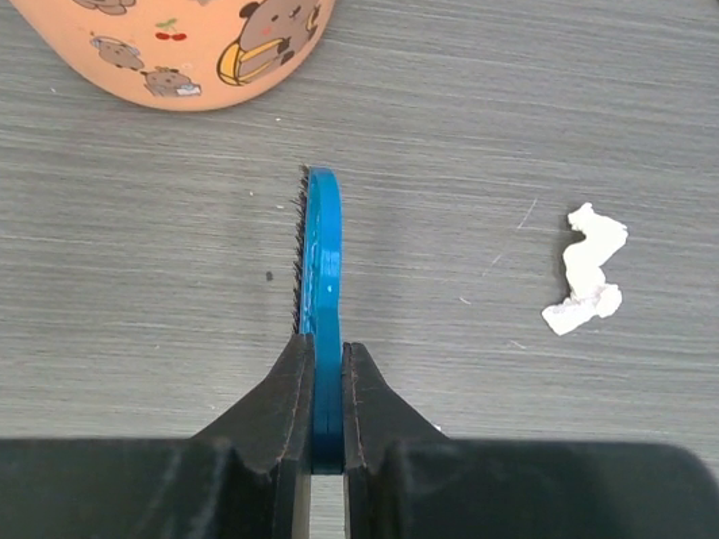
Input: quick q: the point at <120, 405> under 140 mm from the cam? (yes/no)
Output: no
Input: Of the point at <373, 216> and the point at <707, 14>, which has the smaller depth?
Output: Pretty sure it's the point at <373, 216>.
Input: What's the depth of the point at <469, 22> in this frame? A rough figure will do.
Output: Maybe 408 mm.
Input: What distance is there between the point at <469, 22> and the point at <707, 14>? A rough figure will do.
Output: Straight line: 200 mm.
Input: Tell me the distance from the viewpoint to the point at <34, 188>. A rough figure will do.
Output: The camera is 341 mm from the point at <34, 188>.
